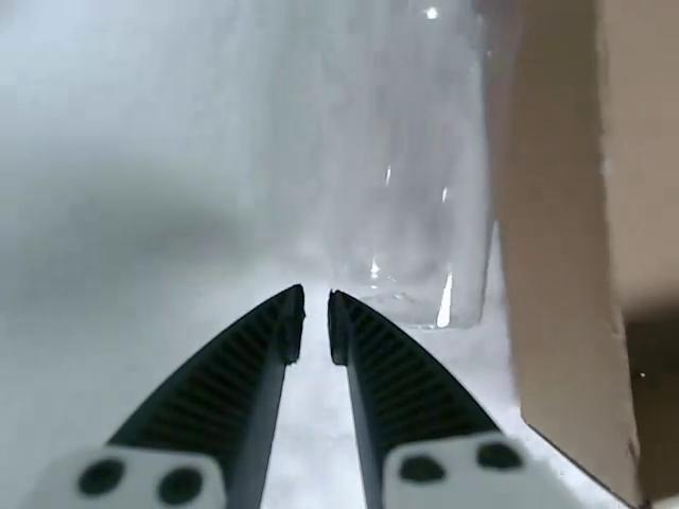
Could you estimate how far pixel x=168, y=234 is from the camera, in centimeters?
Close to 15.5 centimeters.
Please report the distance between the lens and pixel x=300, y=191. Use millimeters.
The camera is 165 millimeters from pixel x=300, y=191.
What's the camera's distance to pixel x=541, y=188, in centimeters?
15.1 centimeters or so.
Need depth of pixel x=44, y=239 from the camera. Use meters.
Roughly 0.147 meters from the viewpoint.
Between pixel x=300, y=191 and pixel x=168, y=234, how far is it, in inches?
Somewhere around 1.8 inches.
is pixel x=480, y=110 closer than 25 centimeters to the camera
Yes.
